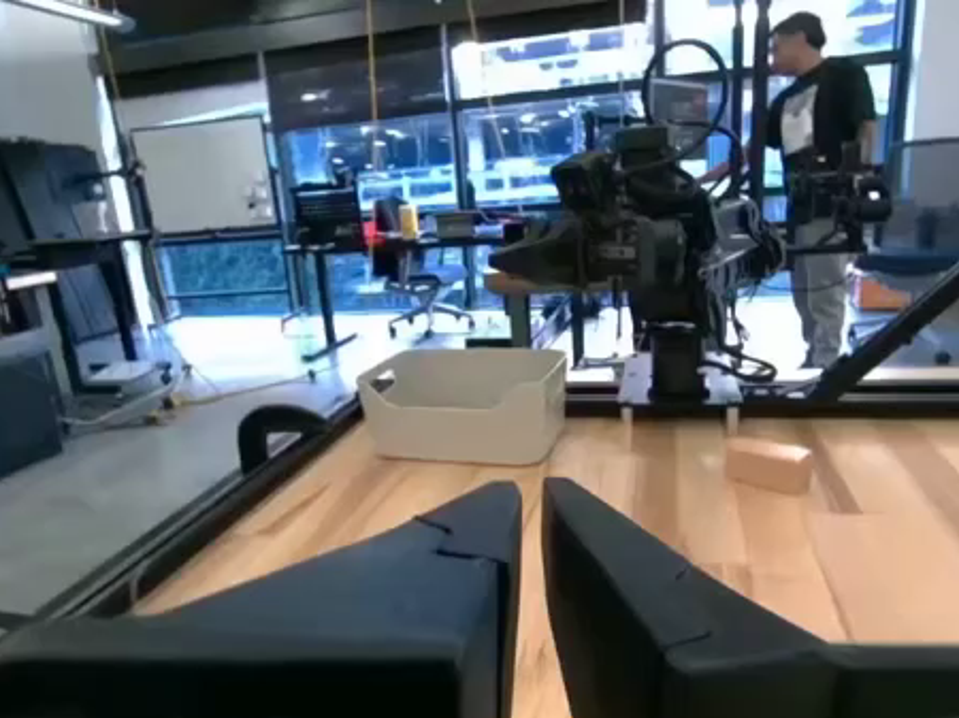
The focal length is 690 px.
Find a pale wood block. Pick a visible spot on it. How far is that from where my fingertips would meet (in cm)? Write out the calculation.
Where the fingertips would meet: pixel (524, 511), depth ≈ 11.0 cm
Pale wood block: pixel (764, 465), depth ≈ 56.5 cm
Ahead = object depth - fingertip depth = 56.5 - 11.0 = 45.5 cm
Right of the fingertips ≈ 23.9 cm
Down from the fingertips ≈ 4.2 cm
Total distance = √(ahead² + right² + down²) = √(45.5² + 23.9² + 4.2²) = 51.6 cm
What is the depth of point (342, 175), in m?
4.279
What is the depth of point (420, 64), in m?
4.182
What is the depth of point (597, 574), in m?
0.073
